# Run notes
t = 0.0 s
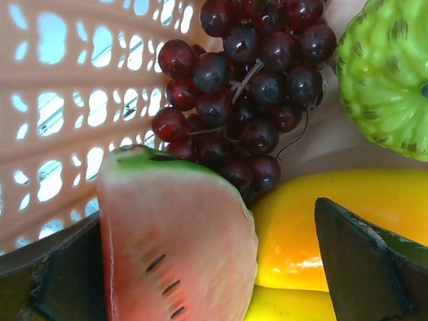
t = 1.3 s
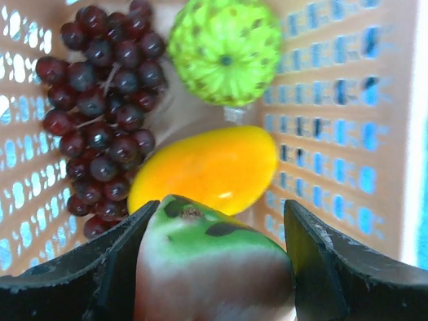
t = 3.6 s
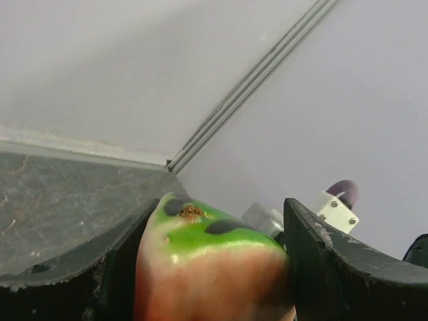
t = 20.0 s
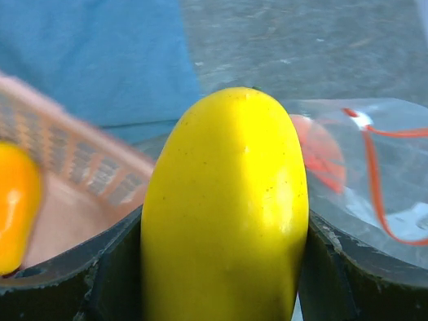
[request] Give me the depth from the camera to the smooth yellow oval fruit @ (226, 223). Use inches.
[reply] 3.5 in
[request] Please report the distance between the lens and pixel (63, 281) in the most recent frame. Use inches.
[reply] 2.5 in
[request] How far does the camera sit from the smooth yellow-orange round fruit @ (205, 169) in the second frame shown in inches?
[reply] 8.8 in
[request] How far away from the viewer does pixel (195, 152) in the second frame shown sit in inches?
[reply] 8.9 in
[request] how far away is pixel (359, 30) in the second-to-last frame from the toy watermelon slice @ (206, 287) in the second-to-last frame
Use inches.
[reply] 32.1 in
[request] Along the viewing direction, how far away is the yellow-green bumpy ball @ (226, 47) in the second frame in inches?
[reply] 7.9 in
